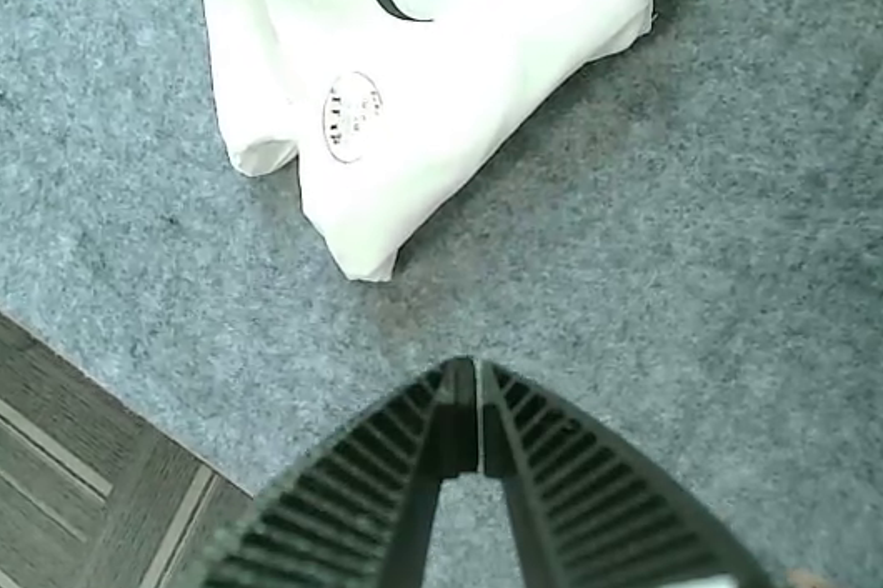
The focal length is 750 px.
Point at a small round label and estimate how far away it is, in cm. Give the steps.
Position in the image: (355, 102)
Edges: (334, 157), (365, 76)
Apparent span = √((365 − 334)² + (157 − 76)²) = 87 px
Real span ≈ 2.5 cm
Depth = focal length × real span / apparent span = 750 × 2.5 / 87 = 21.6 cm
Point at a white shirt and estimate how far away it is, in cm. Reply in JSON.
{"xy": [404, 0], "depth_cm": 21.1}
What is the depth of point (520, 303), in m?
0.226
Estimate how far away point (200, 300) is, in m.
0.250
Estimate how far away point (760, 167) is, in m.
0.215
